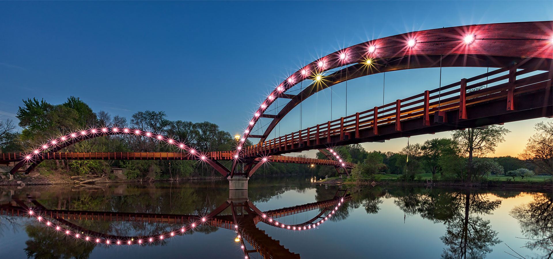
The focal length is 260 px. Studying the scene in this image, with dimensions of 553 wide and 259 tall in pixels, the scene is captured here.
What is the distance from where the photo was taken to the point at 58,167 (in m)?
45.0

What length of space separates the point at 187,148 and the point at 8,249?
93.3 feet

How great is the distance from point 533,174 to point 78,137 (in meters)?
75.7

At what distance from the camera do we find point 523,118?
866 cm

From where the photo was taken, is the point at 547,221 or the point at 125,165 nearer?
the point at 547,221

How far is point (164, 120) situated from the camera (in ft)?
229

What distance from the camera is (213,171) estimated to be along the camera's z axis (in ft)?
221

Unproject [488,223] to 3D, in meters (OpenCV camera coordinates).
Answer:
(12.45, 5.51, 15.02)

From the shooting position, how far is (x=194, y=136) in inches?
2724

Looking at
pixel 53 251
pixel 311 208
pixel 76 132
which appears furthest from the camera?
pixel 76 132

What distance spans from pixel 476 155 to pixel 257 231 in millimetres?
38722

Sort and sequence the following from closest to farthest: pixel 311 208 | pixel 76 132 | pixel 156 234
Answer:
pixel 156 234 < pixel 311 208 < pixel 76 132

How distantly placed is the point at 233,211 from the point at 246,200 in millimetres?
6710

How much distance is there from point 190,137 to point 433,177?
55.7 meters

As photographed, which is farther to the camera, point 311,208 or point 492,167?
point 492,167

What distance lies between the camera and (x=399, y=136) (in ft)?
42.0

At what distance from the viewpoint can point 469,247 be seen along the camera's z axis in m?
10.9

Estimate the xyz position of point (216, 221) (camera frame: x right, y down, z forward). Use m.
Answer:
(-3.88, 5.95, 16.52)

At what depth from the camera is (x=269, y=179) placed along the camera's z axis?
223 feet

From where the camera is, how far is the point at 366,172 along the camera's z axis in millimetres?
44031

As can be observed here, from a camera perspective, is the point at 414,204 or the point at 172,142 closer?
the point at 414,204

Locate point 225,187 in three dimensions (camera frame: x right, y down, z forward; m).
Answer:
(-8.32, 9.45, 41.84)

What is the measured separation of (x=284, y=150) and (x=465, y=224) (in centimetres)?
1405
